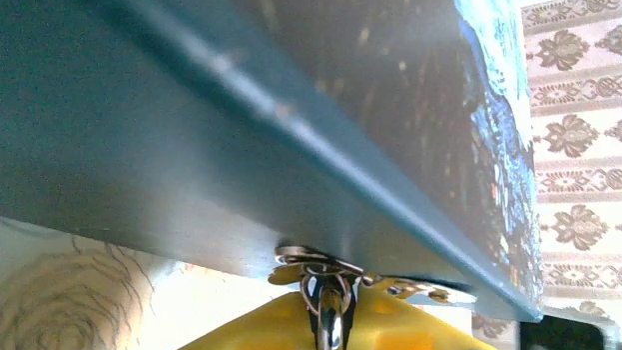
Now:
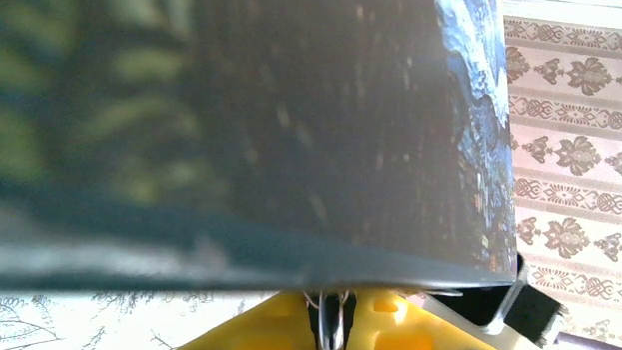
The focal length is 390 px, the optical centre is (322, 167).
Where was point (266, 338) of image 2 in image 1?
moved
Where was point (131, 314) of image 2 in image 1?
out of view
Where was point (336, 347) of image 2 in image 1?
moved
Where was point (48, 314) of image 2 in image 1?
out of view
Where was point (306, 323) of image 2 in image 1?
on the gripper
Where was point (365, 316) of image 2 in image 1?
moved
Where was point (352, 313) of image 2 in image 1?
on the gripper
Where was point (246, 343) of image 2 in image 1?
on the gripper
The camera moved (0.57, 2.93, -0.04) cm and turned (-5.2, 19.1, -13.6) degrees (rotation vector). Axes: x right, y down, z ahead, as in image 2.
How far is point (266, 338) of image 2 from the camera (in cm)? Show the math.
Match in image 1: it moved, so can't triangulate
Estimated depth ≈ 7.2 cm
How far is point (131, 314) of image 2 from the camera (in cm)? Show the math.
Match in image 1: out of view, so can't triangulate
Estimated depth ≈ 17.7 cm
